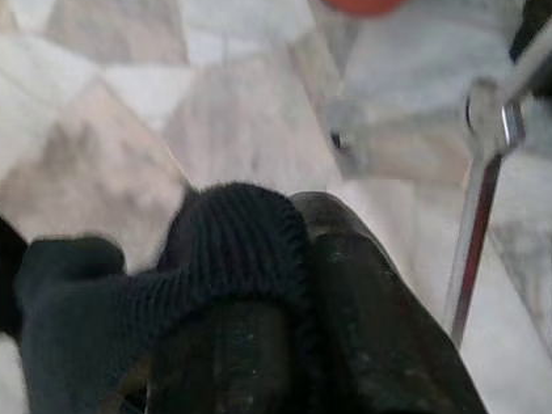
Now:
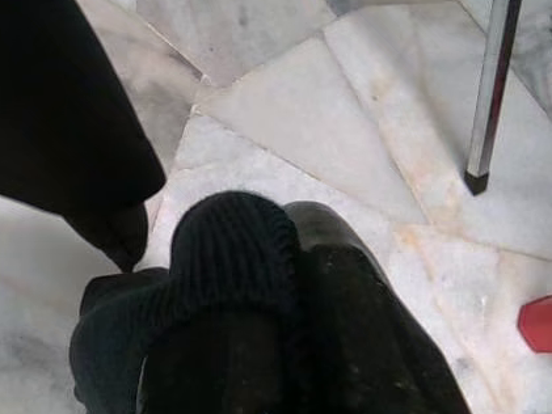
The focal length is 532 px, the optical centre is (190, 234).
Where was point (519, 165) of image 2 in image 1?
[492, 365]
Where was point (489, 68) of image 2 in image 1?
[457, 267]
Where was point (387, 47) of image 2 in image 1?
[384, 218]
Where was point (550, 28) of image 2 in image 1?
[551, 235]
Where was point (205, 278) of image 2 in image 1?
on the gripper
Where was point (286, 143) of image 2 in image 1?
hidden
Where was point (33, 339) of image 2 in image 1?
out of view
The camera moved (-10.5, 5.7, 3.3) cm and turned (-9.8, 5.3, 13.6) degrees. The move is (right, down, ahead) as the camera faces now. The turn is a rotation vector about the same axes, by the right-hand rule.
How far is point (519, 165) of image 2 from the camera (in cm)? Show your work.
Same point in image 1: (492, 365)
Lens distortion: small
Without the rotation = (492, 365) rotated by (9.8, -5.3, -13.6) degrees = (437, 205)
Shift in x = 437 − 519 = -82 px
Pixels from centre = 437 − 190 = 247 px
Depth = (focal length × move right − pixels from centre × move ahead) / shift = (532 × (-10.5) − 247 × 3.3) / (-82) = (-5586 − 815.1) / (-82) = -6401.1 / (-82) = 78.1 cm
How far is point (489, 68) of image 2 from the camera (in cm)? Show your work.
Same point in image 1: (457, 267)
Lens distortion: small
Without the rotation = (457, 267) rotated by (9.8, -5.3, -13.6) degrees = (391, 121)
Shift in x = 391 − 489 = -98 px
Pixels from centre = 391 − 190 = 201 px
Depth = (focal length × move right − pixels from centre × move ahead) / shift = (532 × (-10.5) − 201 × 3.3) / (-98) = (-5586 − 663.3) / (-98) = -6249.3 / (-98) = 63.8 cm
